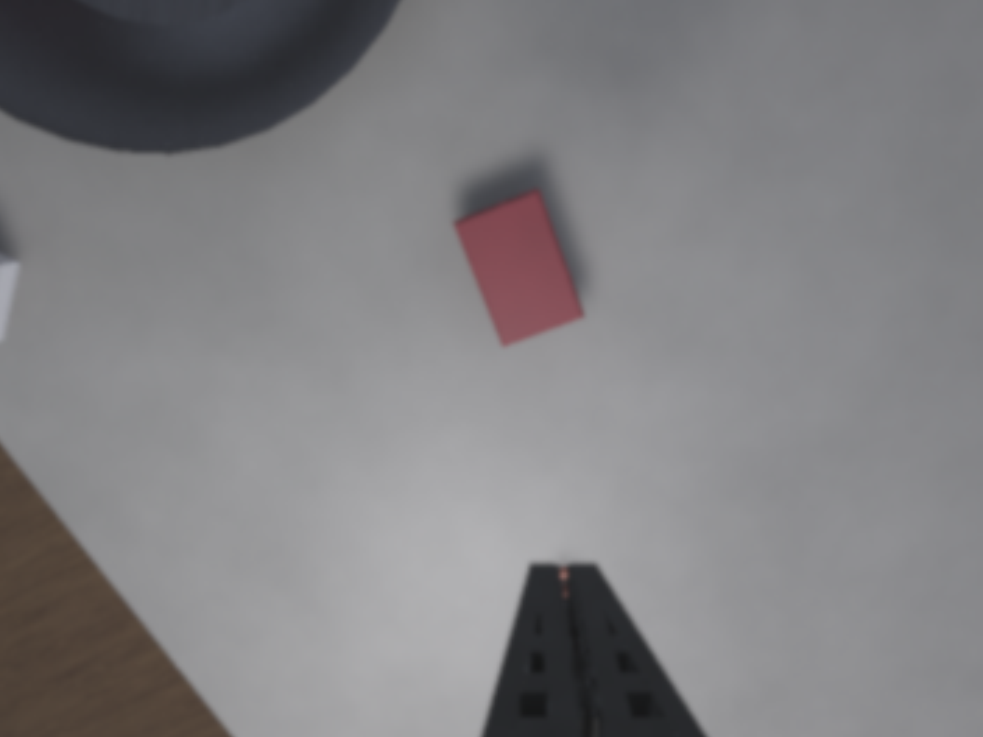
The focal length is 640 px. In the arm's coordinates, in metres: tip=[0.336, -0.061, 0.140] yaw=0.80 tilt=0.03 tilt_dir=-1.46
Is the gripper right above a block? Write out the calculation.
Block: pixel (520, 266)
Going straight down, the gripper lands at: (536, 378)
Offset right in the image ≈ -0.006 m
Offset up in the image ≈ 0.042 m
Image right, in the arm's axes = (cos(yaw), sin(yaw)) = (cos(0.80), sin(0.80)) = (0.697, 0.717)
Image up, in the arm's axes = (-sin(yaw), cos(yaw)) = (-0.717, 0.697)
Move = offset right × image right + offset up × image up = -0.006 × (0.697, 0.717) + 0.042 × (-0.717, 0.697) = (-0.034, 0.025) m
Goal = tip + move = (0.336, -0.061) + (-0.034, 0.025) = (0.302, -0.036) m
Length of the move = √((-0.034)² + 0.025²) = 0.042 m
Lined up (within 0.02 m)? 0.042 ≥ 0.02, so no
